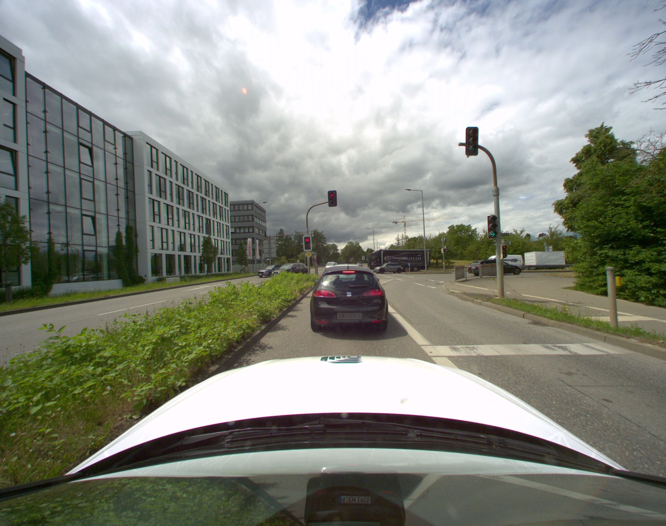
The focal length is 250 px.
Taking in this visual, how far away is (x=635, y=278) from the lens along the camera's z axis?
8.67 metres

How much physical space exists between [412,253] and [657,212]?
2970cm

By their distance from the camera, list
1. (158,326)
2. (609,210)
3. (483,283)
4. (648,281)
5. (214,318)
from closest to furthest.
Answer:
1. (158,326)
2. (214,318)
3. (648,281)
4. (609,210)
5. (483,283)

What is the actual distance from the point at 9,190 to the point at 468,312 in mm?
30404

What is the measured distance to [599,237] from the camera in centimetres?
1031

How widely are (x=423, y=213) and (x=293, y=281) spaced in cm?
2365

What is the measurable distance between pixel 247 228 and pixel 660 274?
251 feet

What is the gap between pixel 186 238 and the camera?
39251 mm

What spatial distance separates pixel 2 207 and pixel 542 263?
176ft

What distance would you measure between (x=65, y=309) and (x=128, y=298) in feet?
9.30

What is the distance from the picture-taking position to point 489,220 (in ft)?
29.7

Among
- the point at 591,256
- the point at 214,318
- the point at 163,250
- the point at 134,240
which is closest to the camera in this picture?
the point at 214,318

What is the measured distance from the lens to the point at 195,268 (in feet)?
136

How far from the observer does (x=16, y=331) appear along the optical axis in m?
6.30

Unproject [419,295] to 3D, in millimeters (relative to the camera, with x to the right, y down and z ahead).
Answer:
(3682, 1506, 11144)

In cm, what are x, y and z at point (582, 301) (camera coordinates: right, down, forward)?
(864, 139, 881)

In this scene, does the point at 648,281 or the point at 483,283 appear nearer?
the point at 648,281

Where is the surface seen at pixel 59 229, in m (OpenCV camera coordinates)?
(-29.50, -3.34, 26.43)

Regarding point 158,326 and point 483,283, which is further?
point 483,283

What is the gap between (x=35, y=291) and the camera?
60.0 ft

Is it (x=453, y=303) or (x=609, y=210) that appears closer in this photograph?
(x=453, y=303)

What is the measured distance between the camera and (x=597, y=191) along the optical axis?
1165cm

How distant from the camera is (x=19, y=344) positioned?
5218 millimetres
